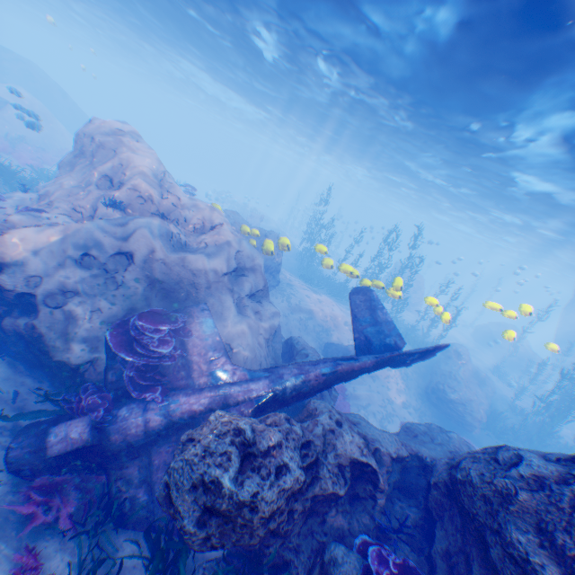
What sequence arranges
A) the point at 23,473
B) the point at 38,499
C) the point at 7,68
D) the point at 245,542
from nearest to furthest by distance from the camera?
the point at 245,542, the point at 38,499, the point at 23,473, the point at 7,68

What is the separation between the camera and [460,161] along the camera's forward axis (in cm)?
1912

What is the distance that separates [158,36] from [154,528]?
32.5m

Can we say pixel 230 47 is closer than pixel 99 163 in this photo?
No

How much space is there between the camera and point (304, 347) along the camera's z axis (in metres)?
10.2

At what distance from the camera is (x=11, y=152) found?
19391 mm

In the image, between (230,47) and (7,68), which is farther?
(7,68)

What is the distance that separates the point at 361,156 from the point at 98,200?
91.4 feet

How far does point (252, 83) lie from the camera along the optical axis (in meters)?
24.0

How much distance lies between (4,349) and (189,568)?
725 centimetres

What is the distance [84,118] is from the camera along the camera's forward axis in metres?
36.4

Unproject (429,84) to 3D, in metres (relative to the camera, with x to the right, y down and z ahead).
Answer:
(6.11, -8.79, 12.42)

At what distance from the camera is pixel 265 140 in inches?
2165

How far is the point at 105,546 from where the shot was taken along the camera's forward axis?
5180 millimetres

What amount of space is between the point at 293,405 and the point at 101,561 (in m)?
4.62

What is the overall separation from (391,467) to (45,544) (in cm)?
650

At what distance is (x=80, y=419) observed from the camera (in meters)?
5.74

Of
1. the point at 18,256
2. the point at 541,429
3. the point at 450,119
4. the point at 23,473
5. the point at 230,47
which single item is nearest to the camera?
the point at 23,473

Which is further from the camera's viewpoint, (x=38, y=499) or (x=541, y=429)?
(x=541, y=429)

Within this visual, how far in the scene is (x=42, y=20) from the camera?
42875mm

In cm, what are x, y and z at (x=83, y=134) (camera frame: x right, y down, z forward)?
(-861, -645, 1211)

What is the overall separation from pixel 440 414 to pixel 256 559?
1598cm

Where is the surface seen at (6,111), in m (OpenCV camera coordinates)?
(-22.67, -14.19, 23.22)
